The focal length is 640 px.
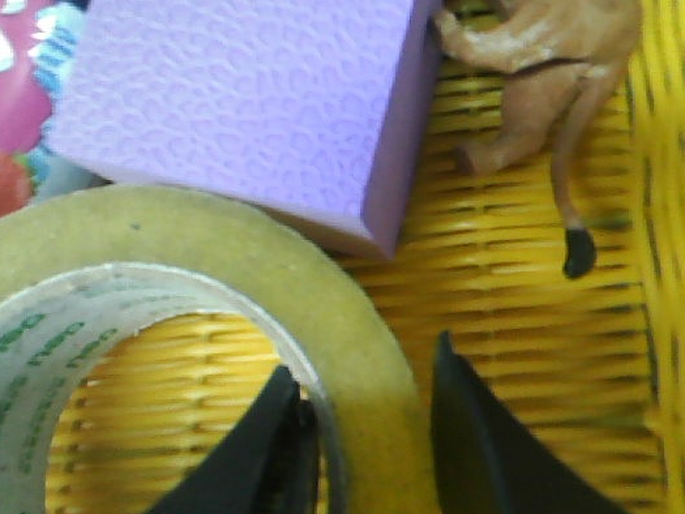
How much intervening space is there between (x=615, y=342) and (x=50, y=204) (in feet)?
0.410

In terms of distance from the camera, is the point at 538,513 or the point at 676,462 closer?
the point at 538,513

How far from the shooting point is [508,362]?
0.507 feet

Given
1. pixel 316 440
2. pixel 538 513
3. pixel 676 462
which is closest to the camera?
pixel 538 513

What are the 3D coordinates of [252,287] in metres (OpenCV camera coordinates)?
(-0.016, 0.005, 0.112)

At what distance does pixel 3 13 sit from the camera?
5.61 inches

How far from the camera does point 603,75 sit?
0.150 metres

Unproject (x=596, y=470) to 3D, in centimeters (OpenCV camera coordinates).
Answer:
(5.7, 4.8, 14.6)

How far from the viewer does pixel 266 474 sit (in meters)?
0.080

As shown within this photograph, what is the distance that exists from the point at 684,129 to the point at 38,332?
0.143 metres

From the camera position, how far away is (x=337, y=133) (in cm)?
11.2

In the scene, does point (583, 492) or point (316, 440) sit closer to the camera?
point (583, 492)

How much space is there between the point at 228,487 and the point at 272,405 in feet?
0.066

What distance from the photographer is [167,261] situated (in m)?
0.115

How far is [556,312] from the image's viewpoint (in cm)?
15.5

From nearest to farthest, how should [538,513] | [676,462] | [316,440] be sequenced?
[538,513] < [316,440] < [676,462]

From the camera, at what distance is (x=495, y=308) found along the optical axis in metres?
0.158

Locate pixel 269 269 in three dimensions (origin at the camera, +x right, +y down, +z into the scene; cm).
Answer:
(-1.3, 0.2, 11.3)

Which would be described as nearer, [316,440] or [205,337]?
[316,440]

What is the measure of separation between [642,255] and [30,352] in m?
0.138

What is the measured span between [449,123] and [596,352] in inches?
2.70

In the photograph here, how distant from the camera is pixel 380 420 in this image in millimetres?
106

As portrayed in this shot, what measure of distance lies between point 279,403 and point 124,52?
0.232 feet
